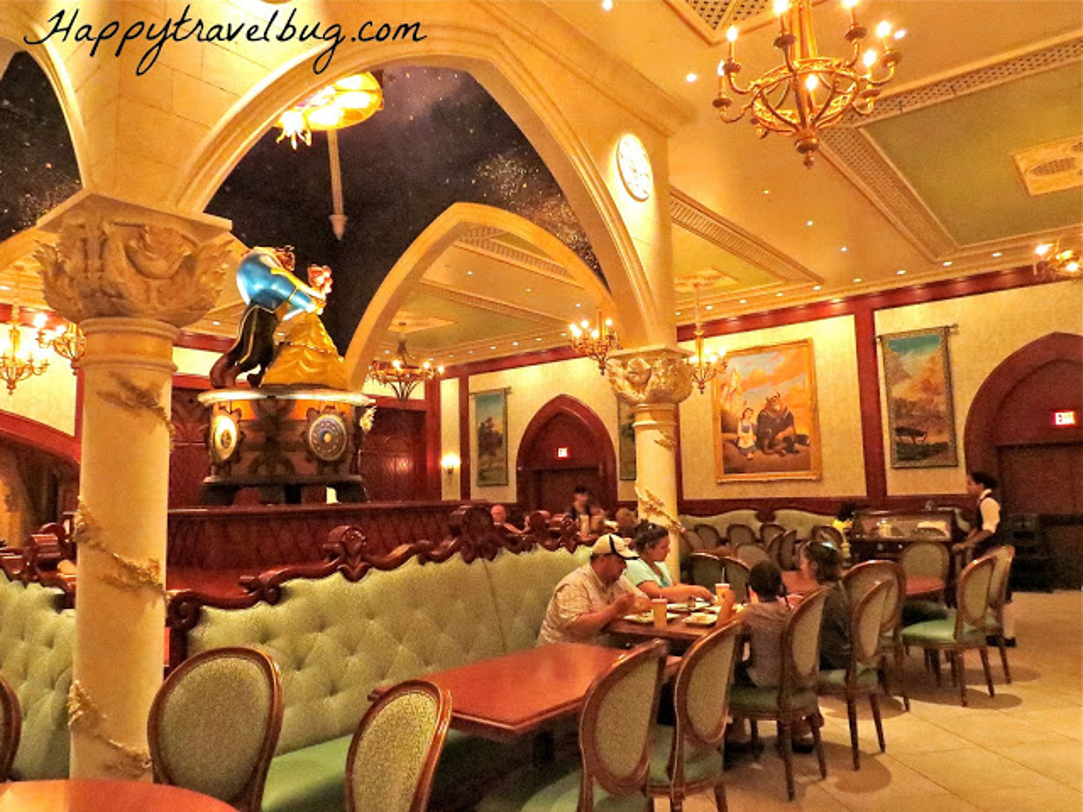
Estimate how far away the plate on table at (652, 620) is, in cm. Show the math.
Opposite edges: (623, 618), (677, 620)
True size ≈ 30.4 cm
Size in the image = sqrt((677 - 623)^2 + (620 - 618)^2) = 54 px
Focal length ≈ 760 px
Depth = focal length * true size / size in the image = 760 * 30.4 / 54 = 427.9 cm
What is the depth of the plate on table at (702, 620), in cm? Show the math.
Opposite edges: (685, 618), (716, 620)
True size ≈ 17.0 cm
Size in the image = sqrt((716 - 685)^2 + (620 - 618)^2) = 31 px
Depth = focal length * true size / size in the image = 760 * 17.0 / 31 = 416.8 cm
